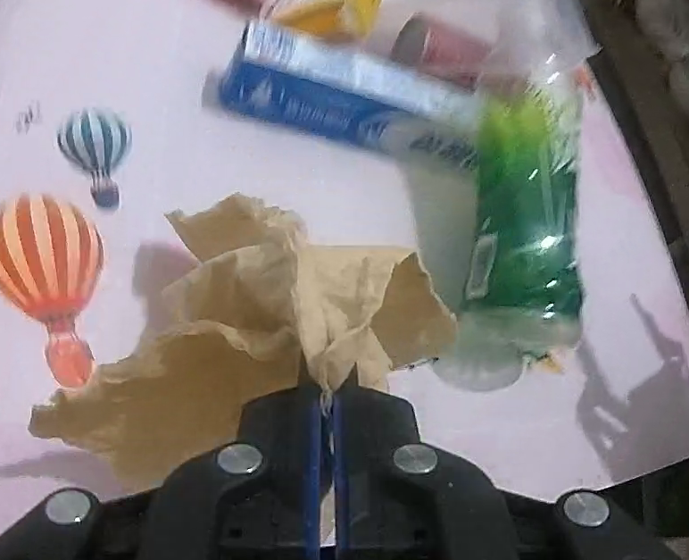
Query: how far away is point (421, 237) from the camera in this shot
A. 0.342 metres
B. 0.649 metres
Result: A
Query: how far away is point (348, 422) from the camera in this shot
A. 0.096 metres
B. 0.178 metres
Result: A
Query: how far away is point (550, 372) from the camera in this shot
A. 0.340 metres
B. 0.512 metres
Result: A
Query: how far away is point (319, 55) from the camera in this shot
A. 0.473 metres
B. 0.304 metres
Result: B
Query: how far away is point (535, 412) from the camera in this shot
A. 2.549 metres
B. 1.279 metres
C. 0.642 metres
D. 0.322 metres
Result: D
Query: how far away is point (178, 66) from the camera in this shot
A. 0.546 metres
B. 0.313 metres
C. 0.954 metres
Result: B
